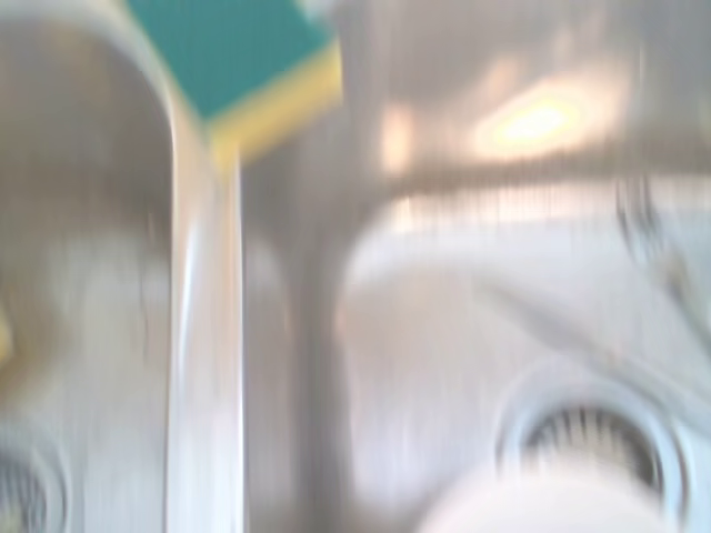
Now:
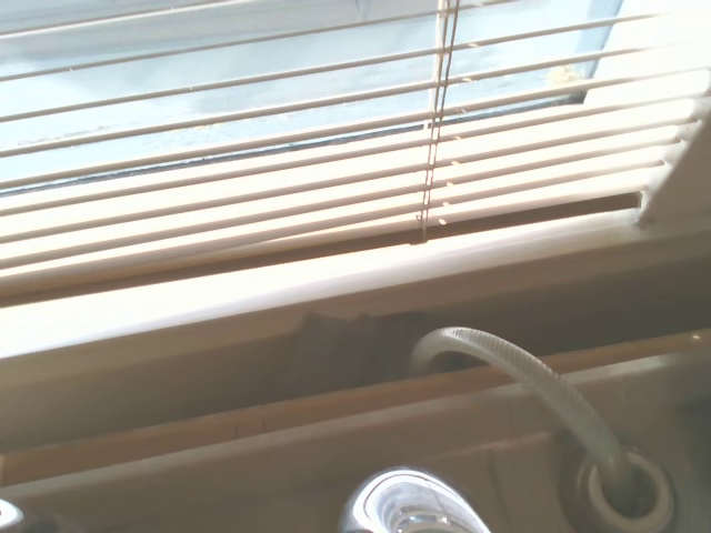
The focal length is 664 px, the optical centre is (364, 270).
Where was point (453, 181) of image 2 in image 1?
out of view
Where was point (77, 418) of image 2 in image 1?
out of view
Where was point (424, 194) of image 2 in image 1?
out of view
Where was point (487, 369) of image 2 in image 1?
out of view
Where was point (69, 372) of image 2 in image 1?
out of view
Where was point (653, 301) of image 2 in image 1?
out of view
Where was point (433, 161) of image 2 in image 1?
out of view
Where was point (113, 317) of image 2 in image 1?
out of view
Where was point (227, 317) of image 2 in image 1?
out of view
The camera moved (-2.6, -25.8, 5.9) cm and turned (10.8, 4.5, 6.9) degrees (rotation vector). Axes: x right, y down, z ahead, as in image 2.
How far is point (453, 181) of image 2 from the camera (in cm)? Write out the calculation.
In image 1: out of view, so can't triangulate
Estimated depth ~ 36.6 cm
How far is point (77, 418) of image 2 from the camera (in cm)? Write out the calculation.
In image 1: out of view, so can't triangulate
Estimated depth ~ 46.1 cm
